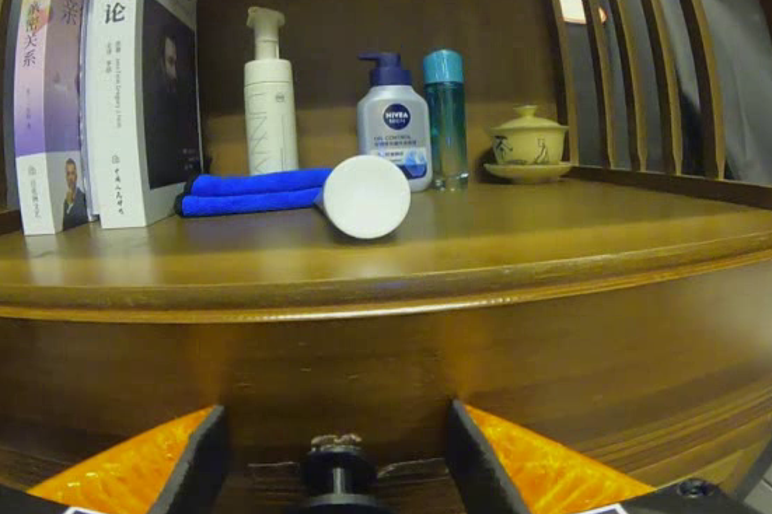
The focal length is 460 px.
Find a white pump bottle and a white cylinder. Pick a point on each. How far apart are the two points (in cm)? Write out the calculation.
White pump bottle: at (268, 70), depth ≈ 36.2 cm
White cylinder: at (362, 199), depth ≈ 18.9 cm
Gap across the image ≈ 15.9 cm
Depth gap = 36.2 − 18.9 = 17.3 cm
Distance = √(gap across the image² + depth gap²) = √(15.9² + 17.3²) = 23.5 cm
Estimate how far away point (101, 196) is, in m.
0.282
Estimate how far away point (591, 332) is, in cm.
14.1
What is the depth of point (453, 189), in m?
0.394
